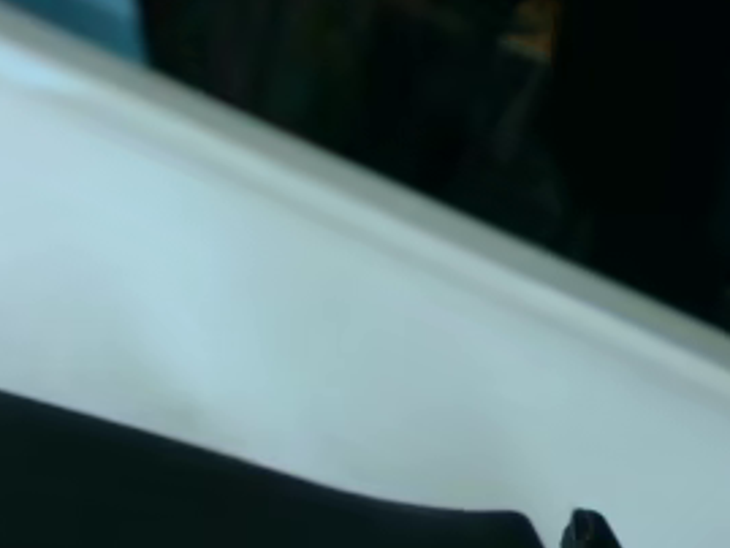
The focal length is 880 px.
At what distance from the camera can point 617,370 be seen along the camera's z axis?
56.2 centimetres

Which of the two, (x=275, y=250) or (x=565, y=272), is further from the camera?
(x=275, y=250)

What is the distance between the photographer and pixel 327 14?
24.97 inches

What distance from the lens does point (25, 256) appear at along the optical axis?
28.64 inches

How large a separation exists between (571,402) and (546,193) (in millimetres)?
148

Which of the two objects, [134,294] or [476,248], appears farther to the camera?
[134,294]

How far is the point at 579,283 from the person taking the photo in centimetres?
57.7

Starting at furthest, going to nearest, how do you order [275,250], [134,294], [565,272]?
[134,294] → [275,250] → [565,272]

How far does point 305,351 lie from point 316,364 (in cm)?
1.3

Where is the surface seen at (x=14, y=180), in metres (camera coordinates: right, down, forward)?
(-0.248, -0.069, 0.703)

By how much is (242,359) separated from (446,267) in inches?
7.27

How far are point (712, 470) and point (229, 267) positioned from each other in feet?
1.196

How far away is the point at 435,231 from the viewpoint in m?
0.592

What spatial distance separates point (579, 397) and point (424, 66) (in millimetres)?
253

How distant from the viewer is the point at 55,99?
66.1 centimetres

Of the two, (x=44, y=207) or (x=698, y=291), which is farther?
(x=44, y=207)

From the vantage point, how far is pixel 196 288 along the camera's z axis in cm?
67.4

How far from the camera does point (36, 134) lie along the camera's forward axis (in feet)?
2.225

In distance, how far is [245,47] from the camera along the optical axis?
670mm

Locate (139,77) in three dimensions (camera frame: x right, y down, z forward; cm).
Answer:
(-15.5, -14.1, 67.0)

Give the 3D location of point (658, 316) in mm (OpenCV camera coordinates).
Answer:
(195, 28, 563)

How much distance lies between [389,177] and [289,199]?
0.082m

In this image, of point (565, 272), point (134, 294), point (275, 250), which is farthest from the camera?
point (134, 294)
